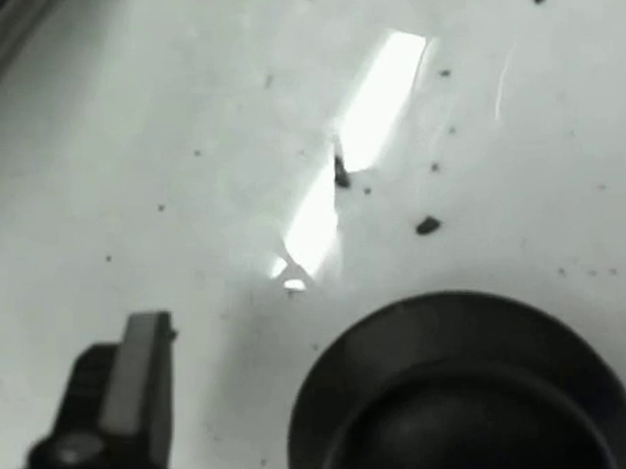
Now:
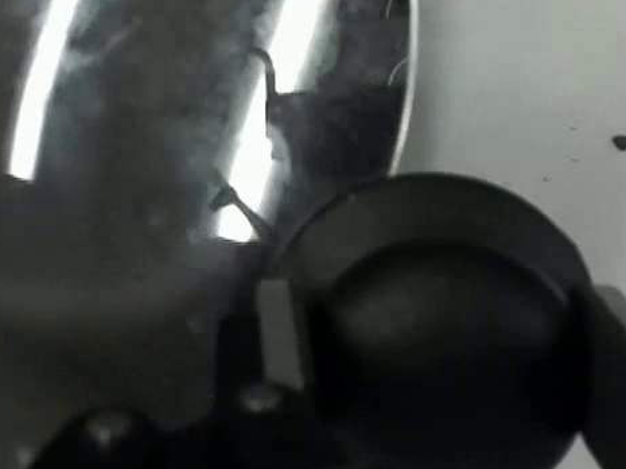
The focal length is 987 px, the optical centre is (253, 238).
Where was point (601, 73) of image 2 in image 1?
out of view
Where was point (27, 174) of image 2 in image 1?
out of view
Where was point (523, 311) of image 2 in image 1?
moved
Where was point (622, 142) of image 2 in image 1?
out of view
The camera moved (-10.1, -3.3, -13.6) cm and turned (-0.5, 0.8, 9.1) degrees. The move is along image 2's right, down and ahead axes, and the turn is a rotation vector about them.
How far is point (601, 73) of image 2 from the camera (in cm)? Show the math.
Same point in image 1: out of view, so can't triangulate
Depth ≈ 33.4 cm
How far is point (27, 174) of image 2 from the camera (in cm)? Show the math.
Same point in image 1: out of view, so can't triangulate
Depth ≈ 21.6 cm
